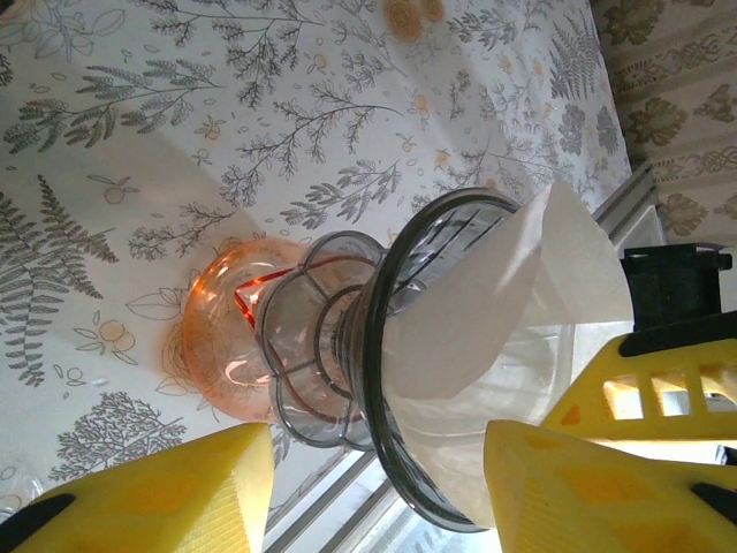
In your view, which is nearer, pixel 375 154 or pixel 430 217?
pixel 430 217

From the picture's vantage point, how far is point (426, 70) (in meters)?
0.365

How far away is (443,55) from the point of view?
14.91 inches

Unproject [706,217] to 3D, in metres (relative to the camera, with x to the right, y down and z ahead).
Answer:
(0.474, -0.085, 0.630)

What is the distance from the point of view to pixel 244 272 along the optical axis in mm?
261

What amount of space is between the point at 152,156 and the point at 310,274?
120 millimetres

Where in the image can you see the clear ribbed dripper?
(331,347)

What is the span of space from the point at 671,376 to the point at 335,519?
25.1 cm

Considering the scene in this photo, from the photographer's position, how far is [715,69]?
1.796 ft

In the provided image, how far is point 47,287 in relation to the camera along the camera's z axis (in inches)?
7.99

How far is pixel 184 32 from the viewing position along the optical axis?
245 mm

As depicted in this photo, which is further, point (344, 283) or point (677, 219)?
point (677, 219)

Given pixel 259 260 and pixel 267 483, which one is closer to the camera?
pixel 267 483

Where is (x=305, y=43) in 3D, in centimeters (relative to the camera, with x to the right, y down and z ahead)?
(-4.4, -15.4, 29.4)

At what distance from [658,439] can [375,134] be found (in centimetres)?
27.3

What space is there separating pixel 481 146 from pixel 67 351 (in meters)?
0.348

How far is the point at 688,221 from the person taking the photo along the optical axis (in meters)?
0.649

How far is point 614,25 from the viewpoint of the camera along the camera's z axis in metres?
0.596
